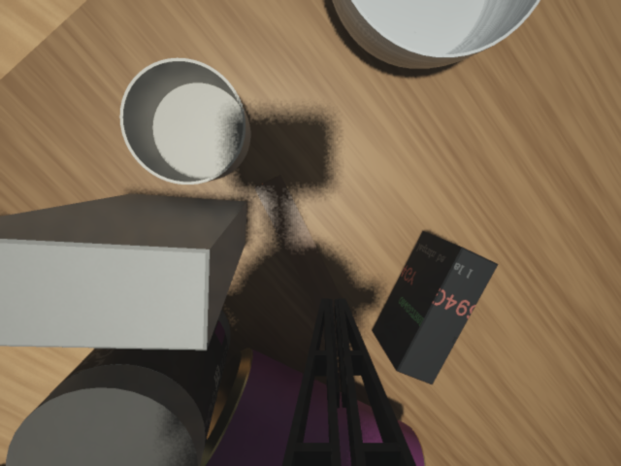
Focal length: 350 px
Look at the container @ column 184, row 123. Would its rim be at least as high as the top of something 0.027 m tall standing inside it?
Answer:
Yes.
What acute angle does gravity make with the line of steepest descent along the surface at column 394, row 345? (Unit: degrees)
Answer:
0
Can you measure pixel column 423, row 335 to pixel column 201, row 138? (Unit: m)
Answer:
0.161
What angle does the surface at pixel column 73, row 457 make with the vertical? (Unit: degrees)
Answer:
33
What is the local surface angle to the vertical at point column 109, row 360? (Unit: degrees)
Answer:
0
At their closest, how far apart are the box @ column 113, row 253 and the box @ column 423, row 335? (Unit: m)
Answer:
0.098
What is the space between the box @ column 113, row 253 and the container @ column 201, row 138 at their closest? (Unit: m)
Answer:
0.010
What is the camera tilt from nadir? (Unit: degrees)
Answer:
12
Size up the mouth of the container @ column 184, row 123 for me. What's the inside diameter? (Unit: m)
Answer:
0.052
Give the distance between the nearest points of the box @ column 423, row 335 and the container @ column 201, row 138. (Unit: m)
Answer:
0.118
